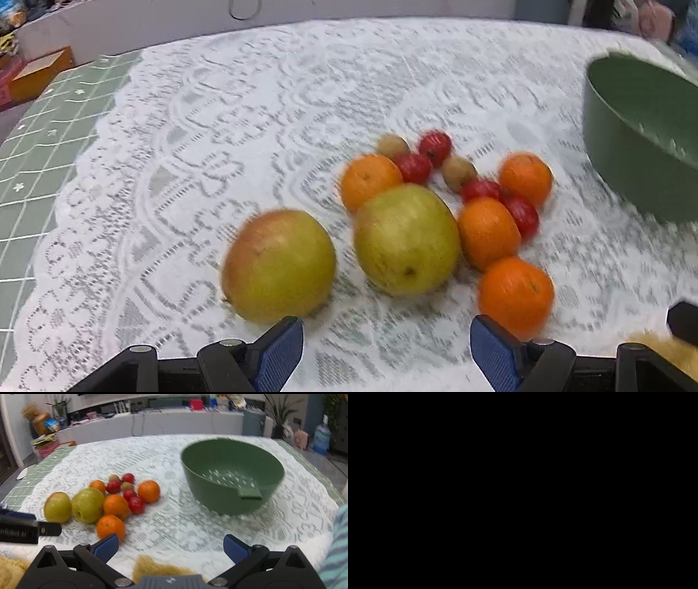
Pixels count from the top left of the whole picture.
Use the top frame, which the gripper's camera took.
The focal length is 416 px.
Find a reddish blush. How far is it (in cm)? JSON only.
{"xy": [278, 264], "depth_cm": 21.2}
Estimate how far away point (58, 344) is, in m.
0.215
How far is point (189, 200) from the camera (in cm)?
31.2
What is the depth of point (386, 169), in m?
0.285
